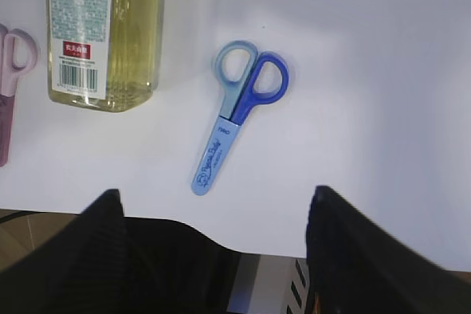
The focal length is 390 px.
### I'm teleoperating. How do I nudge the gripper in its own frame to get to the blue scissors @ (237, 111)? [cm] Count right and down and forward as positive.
[1.9, 3.9, 15.6]

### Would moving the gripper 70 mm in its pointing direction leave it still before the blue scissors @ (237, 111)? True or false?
True.

